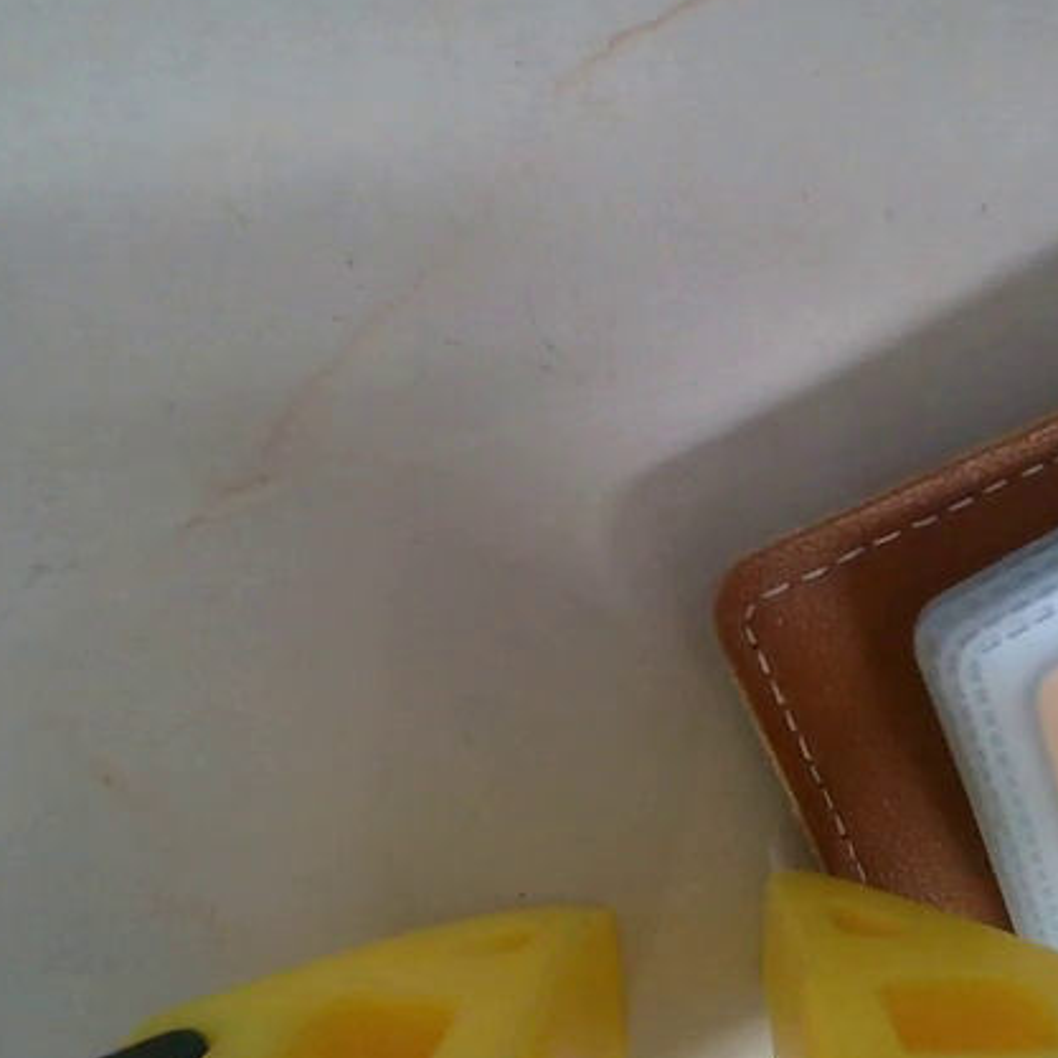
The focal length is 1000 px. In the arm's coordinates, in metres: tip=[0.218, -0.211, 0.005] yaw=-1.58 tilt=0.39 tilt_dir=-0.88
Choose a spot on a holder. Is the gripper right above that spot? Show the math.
Holder: pixel (848, 701)
Where the gripper would land: (675, 917)
Offset right in the picture ≈ 0.013 m
Offset up in the picture ≈ 0.023 m
Picture right, in the arm's axes = (cos(yaw), sin(yaw)) = (cos(-1.58), sin(-1.58)) = (-0.009, -1.000)
Picture up, in the arm's axes = (-sin(yaw), cos(yaw)) = (1.000, -0.009)
Move = offset right * picture right + offset up * picture up = 0.013 * (-0.009, -1.000) + 0.023 * (1.000, -0.009) = (0.023, -0.013) m
New position = tip + move = (0.218, -0.211) + (0.023, -0.013) = (0.241, -0.224) m
Length of the move = sqrt(0.023^2 + (-0.013)^2) = 0.026 m
Lined up (within 0.02 m)? 0.026 >= 0.02, so no
